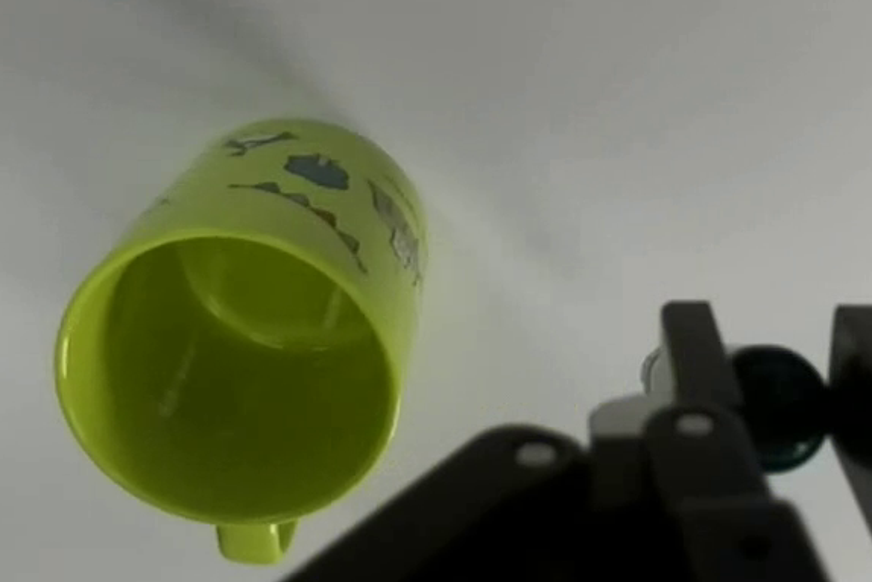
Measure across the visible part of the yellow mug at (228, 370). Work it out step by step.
True size ≈ 11.7 cm
Edge pixels: (119, 482), (409, 185)
Size in pixels = √((409 − 119)² + (482 − 185)²) = 415 px
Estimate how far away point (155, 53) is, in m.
0.339
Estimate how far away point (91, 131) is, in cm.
34.8
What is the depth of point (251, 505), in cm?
29.7
